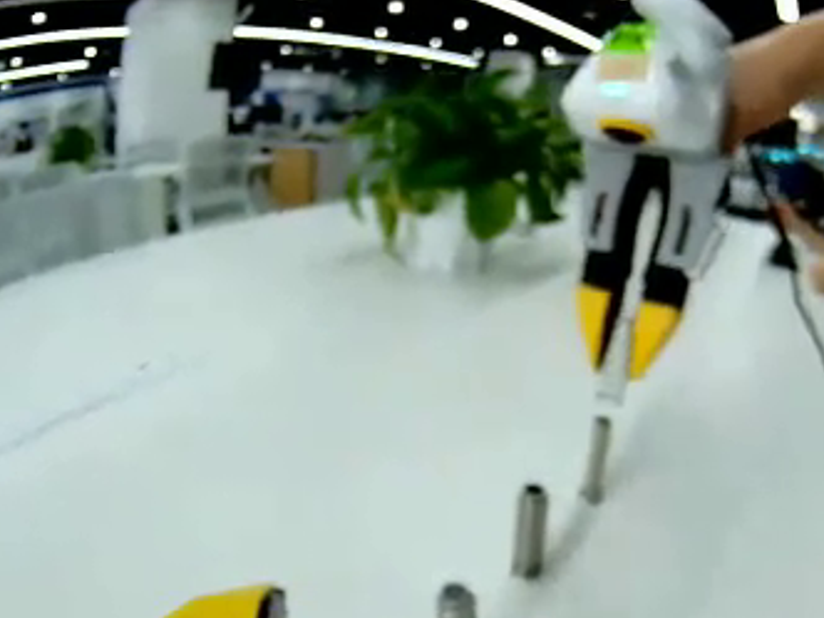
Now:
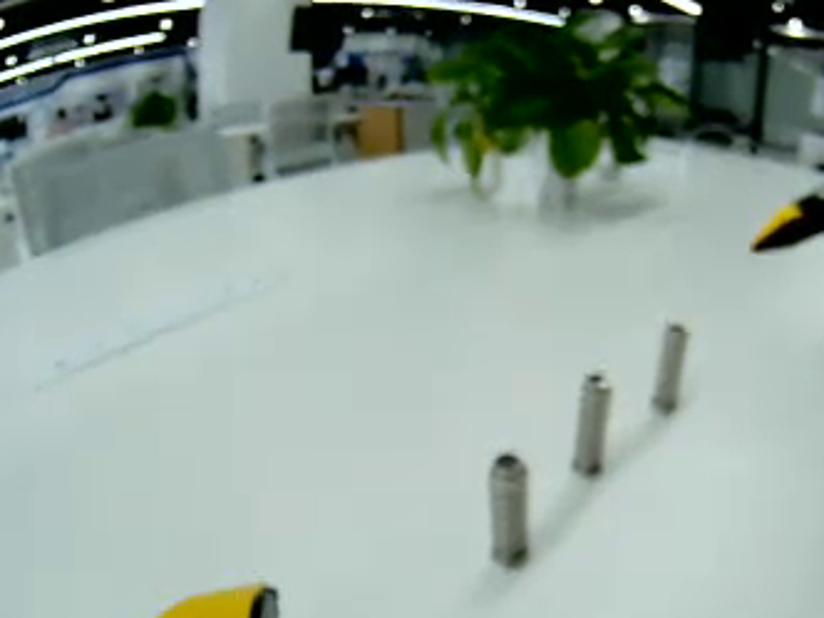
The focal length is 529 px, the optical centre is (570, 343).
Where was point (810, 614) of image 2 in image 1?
out of view
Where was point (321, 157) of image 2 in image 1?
[234, 201]
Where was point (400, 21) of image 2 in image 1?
[317, 58]
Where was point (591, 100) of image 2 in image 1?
[510, 161]
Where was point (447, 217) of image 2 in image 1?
[364, 282]
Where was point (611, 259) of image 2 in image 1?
[531, 329]
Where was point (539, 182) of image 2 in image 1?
[455, 245]
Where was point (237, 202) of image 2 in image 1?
[155, 257]
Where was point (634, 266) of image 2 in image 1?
[554, 337]
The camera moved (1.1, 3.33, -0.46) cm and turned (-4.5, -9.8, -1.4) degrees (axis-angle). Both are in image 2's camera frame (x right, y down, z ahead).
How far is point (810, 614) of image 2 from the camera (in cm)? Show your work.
In image 1: out of view, so can't triangulate
Depth by eye: about 19.7 cm
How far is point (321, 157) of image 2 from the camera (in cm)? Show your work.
In image 1: (234, 201)
Lens distortion: too large to triangulate
Depth by eye: about 276.4 cm
